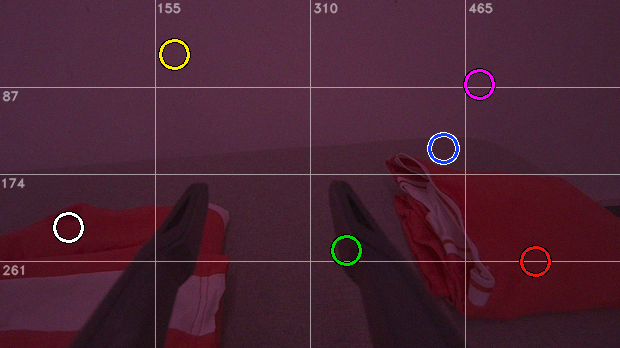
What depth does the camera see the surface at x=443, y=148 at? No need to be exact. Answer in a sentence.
It's 20 inches away.
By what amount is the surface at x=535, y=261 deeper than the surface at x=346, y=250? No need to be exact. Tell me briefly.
6 inches.
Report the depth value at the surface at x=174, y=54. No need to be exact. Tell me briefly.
23 inches.
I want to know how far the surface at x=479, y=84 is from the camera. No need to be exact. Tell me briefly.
Approximately 26 inches.
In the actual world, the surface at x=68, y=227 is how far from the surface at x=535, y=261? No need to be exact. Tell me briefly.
~15 inches
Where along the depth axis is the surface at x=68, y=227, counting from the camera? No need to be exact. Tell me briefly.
Maybe 9 inches.
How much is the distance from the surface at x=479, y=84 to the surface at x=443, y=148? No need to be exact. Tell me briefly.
Roughly 11 inches in a straight line.
